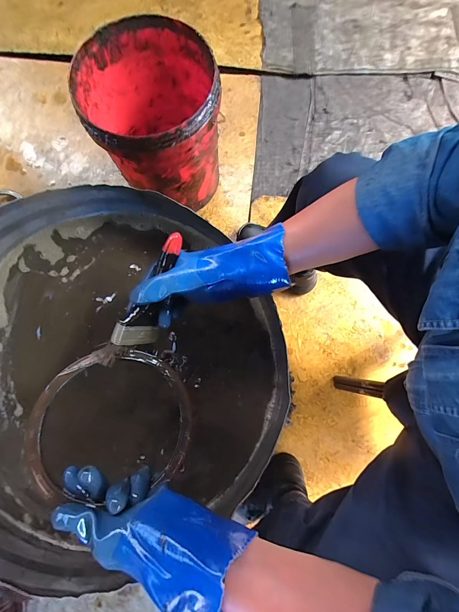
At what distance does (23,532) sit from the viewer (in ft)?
1.43

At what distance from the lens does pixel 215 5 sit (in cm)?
90.2

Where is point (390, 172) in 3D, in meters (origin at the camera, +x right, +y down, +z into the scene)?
(0.159, -0.132, 0.284)

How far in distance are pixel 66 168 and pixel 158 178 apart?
0.47 m

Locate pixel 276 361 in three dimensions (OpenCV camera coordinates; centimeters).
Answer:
(7.9, 9.3, 47.6)

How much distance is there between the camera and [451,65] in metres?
0.88

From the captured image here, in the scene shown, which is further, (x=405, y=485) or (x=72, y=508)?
(x=405, y=485)

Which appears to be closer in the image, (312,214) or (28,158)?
(312,214)

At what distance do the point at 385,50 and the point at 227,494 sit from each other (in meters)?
1.23

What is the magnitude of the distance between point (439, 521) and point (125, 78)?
1.02 metres

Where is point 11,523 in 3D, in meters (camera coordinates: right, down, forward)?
(-0.336, 0.335, 0.441)

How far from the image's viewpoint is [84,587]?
0.36 m

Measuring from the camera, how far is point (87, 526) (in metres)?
0.29

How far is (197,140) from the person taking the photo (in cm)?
60.3

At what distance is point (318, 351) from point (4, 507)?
27.91 inches

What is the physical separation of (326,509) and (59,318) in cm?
52.1

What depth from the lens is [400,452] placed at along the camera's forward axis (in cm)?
43.7

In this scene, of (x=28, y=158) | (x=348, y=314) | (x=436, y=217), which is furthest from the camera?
(x=28, y=158)

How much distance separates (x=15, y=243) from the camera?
0.53m

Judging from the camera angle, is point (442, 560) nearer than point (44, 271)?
Yes

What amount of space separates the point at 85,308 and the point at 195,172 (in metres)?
0.41

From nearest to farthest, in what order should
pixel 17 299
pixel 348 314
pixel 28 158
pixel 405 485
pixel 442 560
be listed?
pixel 442 560 < pixel 405 485 < pixel 17 299 < pixel 348 314 < pixel 28 158

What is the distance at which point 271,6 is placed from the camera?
88.0 cm
